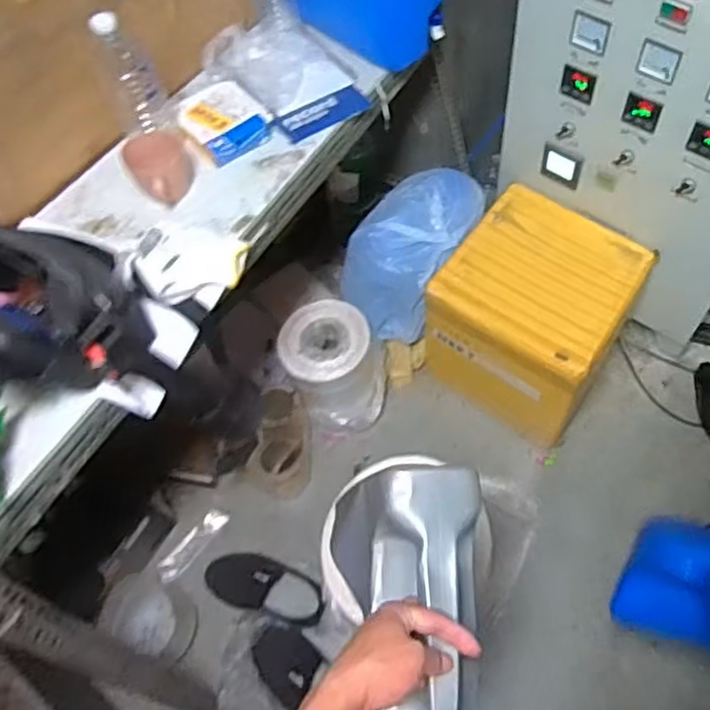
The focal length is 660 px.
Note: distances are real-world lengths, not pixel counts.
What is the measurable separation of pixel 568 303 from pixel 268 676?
98.6cm

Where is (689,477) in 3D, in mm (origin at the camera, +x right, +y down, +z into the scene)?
(870, 319, 1682)

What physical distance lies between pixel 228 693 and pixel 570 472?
0.880 m

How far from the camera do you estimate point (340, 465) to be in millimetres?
1719

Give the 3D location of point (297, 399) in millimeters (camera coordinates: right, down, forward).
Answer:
(-121, 92, 1669)

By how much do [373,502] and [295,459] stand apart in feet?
2.953

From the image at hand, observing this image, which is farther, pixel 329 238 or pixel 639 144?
pixel 329 238

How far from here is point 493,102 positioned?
1.702 meters

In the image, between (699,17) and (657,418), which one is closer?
(699,17)

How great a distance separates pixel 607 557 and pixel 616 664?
27.6cm

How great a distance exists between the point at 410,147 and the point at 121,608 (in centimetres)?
120.2

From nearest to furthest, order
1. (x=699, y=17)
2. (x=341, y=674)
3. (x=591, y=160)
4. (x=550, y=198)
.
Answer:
1. (x=341, y=674)
2. (x=699, y=17)
3. (x=591, y=160)
4. (x=550, y=198)

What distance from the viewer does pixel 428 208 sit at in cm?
155.7

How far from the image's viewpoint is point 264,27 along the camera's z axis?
4.072 feet

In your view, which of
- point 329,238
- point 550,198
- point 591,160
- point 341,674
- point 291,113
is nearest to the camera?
point 341,674

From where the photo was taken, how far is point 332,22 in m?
1.232

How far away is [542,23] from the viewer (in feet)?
3.810

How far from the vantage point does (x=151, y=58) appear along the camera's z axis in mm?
1065

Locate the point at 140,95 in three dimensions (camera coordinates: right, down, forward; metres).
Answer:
(-0.323, -0.402, 1.040)

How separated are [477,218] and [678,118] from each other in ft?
1.851

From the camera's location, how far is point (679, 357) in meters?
1.743

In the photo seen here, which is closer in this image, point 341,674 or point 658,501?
point 341,674

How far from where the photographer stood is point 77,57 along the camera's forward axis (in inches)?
38.63
